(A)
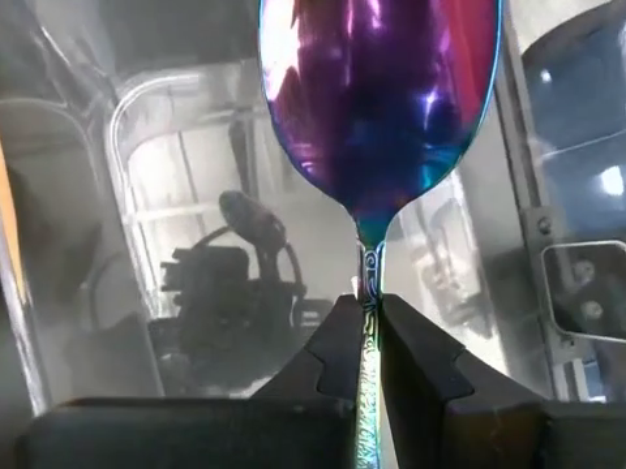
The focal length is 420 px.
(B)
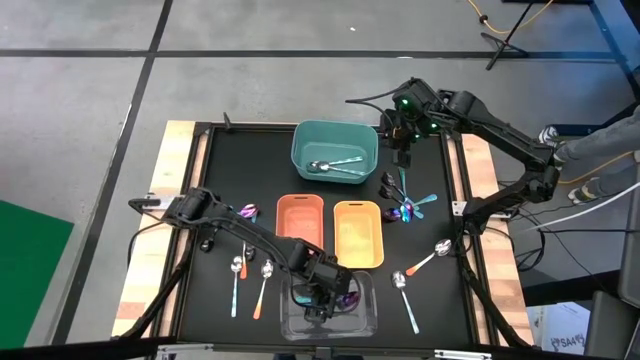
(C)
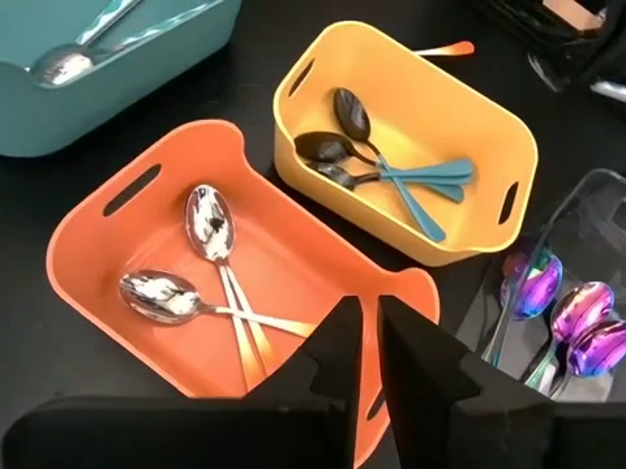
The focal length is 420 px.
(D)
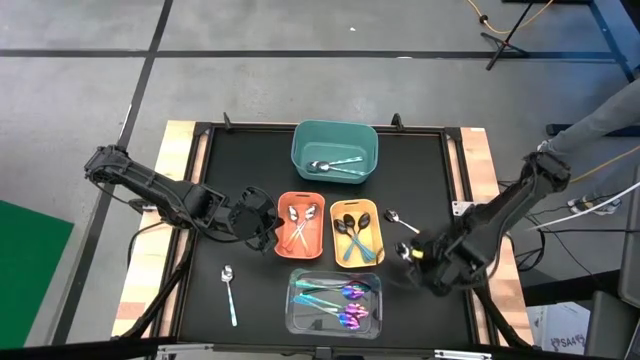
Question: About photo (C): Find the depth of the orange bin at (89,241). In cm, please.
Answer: 24.8

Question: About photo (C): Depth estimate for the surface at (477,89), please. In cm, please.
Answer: 48.4

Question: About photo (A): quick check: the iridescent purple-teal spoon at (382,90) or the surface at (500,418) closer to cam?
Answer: surface at (500,418)

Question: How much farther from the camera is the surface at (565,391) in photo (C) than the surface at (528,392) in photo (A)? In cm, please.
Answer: 29.6

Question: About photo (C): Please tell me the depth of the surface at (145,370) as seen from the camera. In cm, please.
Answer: 28.2

